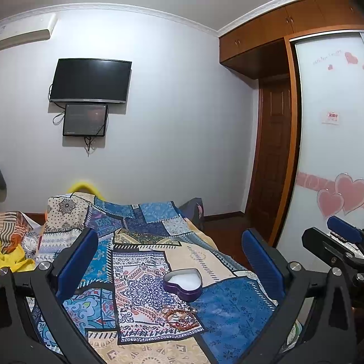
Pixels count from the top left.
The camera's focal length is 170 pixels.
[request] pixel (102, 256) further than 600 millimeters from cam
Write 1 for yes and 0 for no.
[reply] 0
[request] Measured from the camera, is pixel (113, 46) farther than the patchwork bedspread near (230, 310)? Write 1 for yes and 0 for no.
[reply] 1
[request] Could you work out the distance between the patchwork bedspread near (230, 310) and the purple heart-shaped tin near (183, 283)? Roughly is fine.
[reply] Approx. 14 centimeters.
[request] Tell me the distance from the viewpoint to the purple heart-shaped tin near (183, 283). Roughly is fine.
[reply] Approx. 38 centimeters.
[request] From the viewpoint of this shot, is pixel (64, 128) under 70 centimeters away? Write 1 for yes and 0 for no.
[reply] 0
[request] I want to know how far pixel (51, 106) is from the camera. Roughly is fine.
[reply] Approx. 112 centimeters.
